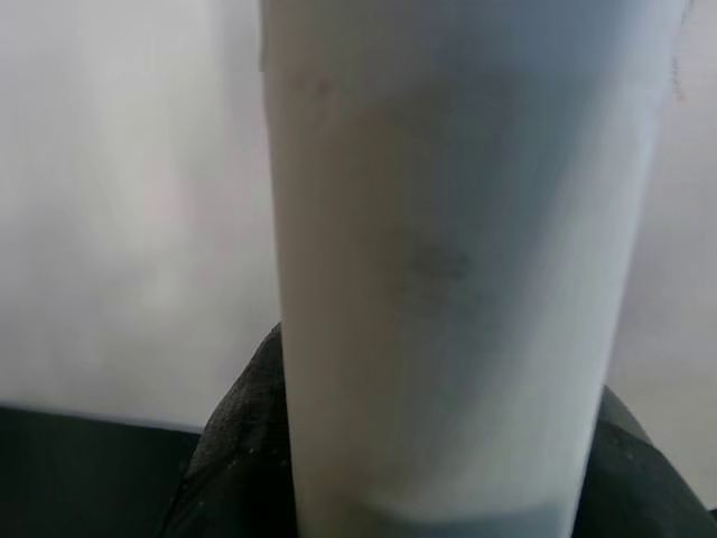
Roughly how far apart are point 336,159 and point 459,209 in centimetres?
1.5

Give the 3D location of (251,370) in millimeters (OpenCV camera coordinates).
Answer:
(-19, 17, 78)

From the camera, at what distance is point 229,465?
0.193 ft

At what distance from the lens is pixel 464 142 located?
0.048m

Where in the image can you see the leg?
(448, 258)

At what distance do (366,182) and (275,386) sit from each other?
0.112 feet

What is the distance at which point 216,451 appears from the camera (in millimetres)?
63

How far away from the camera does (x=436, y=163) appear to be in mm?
48

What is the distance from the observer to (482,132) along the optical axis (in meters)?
0.047

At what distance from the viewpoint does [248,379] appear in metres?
0.074

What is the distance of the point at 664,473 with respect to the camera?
62mm

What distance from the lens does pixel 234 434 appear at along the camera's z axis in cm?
6.3

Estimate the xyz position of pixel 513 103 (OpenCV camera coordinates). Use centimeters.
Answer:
(1.6, -1.7, 4.7)
